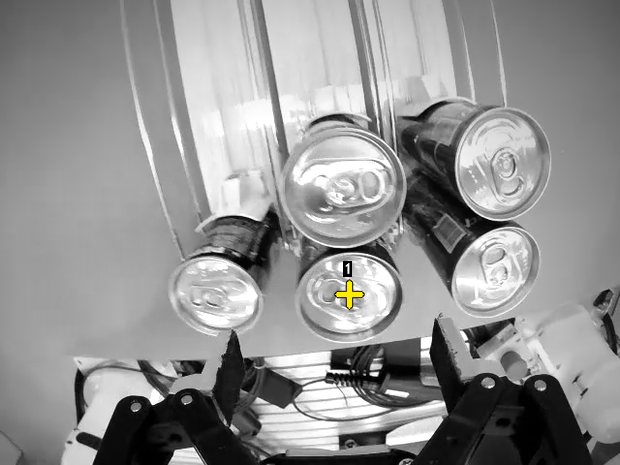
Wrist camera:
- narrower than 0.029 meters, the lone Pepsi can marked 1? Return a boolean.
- False
